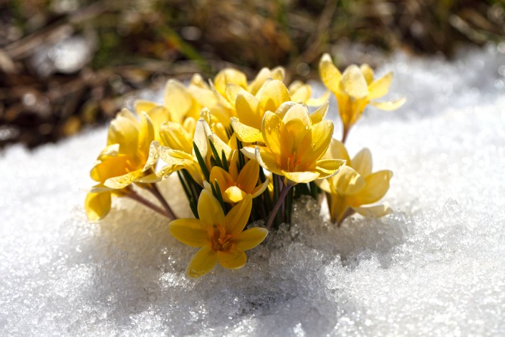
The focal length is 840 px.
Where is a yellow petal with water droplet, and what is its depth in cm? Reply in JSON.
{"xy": [329, 73], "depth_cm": 48.1}
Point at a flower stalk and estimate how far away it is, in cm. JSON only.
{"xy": [146, 202], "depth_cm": 47.0}
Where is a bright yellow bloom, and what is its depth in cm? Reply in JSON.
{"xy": [120, 161], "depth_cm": 45.5}
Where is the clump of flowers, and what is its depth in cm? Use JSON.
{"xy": [241, 158], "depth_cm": 43.5}
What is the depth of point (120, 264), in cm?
46.2
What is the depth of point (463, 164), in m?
0.532
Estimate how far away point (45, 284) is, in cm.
45.8
